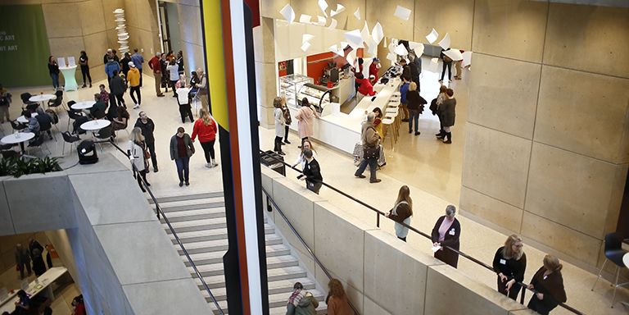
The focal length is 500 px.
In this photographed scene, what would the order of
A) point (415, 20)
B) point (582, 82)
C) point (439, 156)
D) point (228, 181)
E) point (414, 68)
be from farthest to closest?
point (414, 68), point (439, 156), point (415, 20), point (582, 82), point (228, 181)

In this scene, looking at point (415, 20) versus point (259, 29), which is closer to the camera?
point (415, 20)

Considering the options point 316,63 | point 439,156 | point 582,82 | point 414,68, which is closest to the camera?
point 582,82

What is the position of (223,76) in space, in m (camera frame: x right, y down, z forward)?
(-0.29, -0.26, 1.60)

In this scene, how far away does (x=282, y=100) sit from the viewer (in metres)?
12.6

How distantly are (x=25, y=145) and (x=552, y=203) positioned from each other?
1296 centimetres

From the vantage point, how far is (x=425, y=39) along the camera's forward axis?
30.8 ft

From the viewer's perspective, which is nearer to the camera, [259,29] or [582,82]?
[582,82]

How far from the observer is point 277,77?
14.4m

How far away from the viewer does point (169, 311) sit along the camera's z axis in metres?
8.41

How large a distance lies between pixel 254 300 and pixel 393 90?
566 inches

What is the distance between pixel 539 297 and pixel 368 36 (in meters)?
6.00

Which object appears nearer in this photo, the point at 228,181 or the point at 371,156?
the point at 228,181

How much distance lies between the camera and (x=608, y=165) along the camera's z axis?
279 inches

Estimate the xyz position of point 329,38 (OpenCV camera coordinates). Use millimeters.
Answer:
(550, -4329, 18094)

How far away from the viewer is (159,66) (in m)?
16.8

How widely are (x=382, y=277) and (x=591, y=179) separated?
136 inches

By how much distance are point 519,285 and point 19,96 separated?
1739 centimetres

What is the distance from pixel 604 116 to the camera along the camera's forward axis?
6.98 m

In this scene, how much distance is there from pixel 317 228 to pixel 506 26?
4.67 metres

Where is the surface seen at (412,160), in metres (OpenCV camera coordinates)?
(2.38, 0.07, 12.13)

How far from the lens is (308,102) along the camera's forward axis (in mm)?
12867

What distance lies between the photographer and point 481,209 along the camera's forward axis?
30.0 feet
